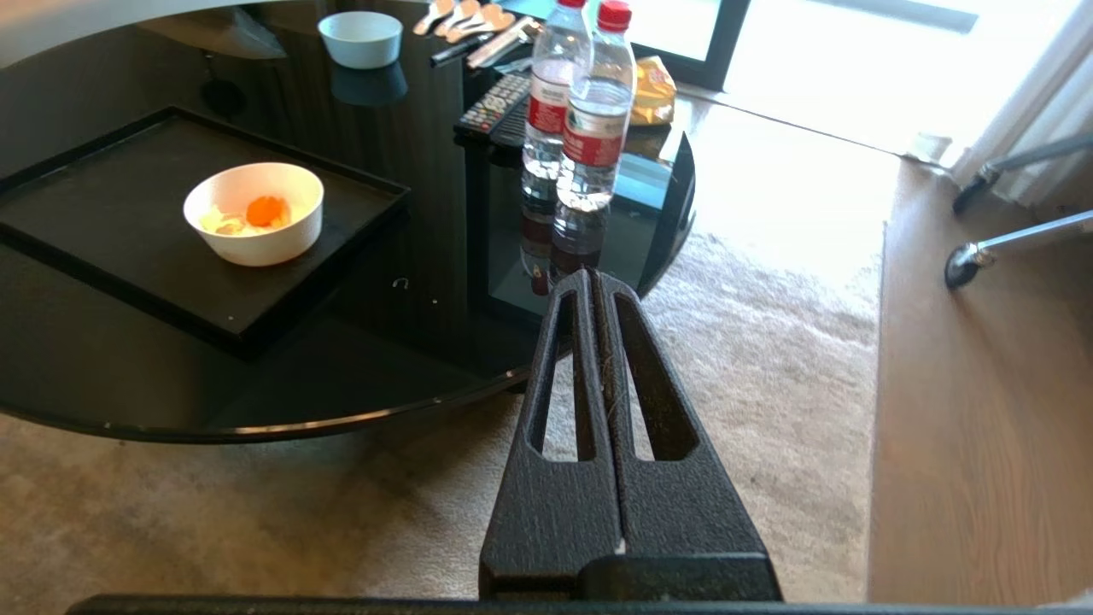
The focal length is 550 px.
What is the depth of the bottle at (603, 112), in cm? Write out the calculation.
Actual size ≈ 6.3 cm
Endpoints: (567, 105), (629, 117)
Size in pixels = sqrt((629 - 567)^2 + (117 - 105)^2) = 63 px
Distance from the camera = focal length * actual size / size in pixels = 550 * 6.3 / 63 = 55.0 cm
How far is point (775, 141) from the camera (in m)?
1.68
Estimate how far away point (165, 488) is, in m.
0.80
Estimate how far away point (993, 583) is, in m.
0.82
